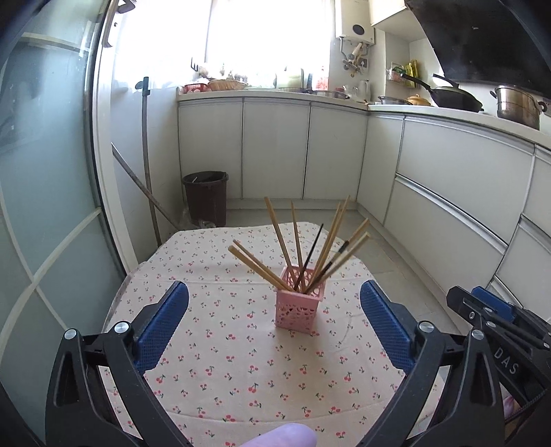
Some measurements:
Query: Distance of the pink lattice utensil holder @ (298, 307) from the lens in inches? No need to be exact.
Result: It's about 13 in away.
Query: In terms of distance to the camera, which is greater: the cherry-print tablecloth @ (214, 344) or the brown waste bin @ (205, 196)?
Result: The more distant is the brown waste bin.
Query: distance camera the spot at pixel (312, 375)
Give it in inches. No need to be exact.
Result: 11 in from the camera.
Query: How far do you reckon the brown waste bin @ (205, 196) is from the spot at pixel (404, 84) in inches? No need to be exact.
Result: Approximately 67 in.
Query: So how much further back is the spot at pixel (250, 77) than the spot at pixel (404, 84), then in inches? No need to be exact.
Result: 12 in behind.
